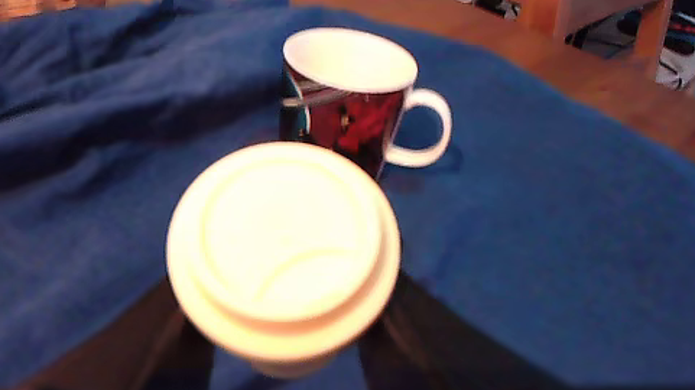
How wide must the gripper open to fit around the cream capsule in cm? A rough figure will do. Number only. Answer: 3
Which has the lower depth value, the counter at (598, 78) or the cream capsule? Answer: cream capsule
